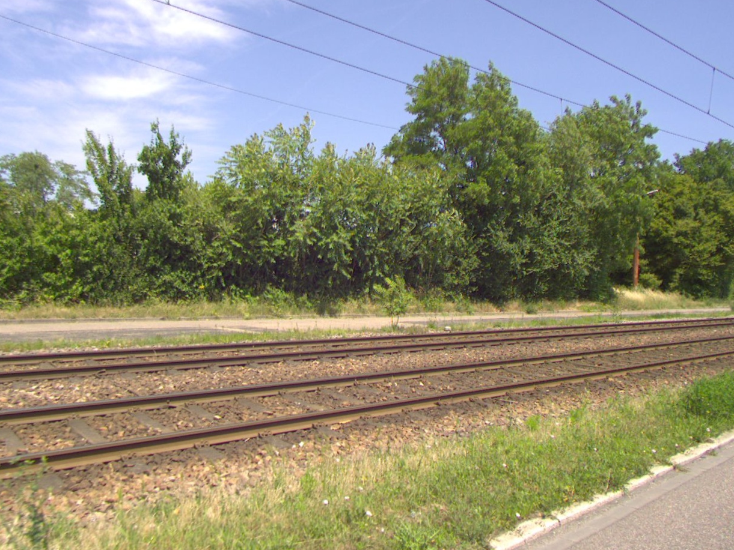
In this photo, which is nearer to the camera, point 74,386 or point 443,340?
point 74,386

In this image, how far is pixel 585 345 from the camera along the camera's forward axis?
1476 centimetres

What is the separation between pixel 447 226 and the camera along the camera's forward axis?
2694cm

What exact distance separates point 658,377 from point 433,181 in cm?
1685

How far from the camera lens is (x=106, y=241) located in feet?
55.2

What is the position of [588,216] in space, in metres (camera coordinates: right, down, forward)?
(12.10, -3.08, 34.59)

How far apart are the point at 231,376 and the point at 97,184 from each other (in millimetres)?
11718

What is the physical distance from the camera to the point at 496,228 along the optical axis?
29.0 metres

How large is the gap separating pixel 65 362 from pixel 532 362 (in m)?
8.16

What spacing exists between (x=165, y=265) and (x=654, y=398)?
14624mm

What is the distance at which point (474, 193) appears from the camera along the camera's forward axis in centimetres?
2789

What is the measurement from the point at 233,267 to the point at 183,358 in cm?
1160

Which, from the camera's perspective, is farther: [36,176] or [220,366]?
[36,176]

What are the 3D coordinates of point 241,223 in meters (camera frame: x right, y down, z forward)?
(-4.26, -1.70, 19.90)

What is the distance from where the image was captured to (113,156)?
1763 cm

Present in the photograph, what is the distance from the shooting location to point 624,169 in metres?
36.2

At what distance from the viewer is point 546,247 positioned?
33.0m

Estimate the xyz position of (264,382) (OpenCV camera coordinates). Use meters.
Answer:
(-1.40, 1.41, 8.01)

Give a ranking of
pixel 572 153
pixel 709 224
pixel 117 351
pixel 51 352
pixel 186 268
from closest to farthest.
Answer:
pixel 51 352, pixel 117 351, pixel 186 268, pixel 572 153, pixel 709 224

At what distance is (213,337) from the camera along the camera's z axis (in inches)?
474

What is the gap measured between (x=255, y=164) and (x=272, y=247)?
9.68 ft

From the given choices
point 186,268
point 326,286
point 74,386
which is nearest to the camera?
point 74,386

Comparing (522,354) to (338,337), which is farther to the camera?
(338,337)
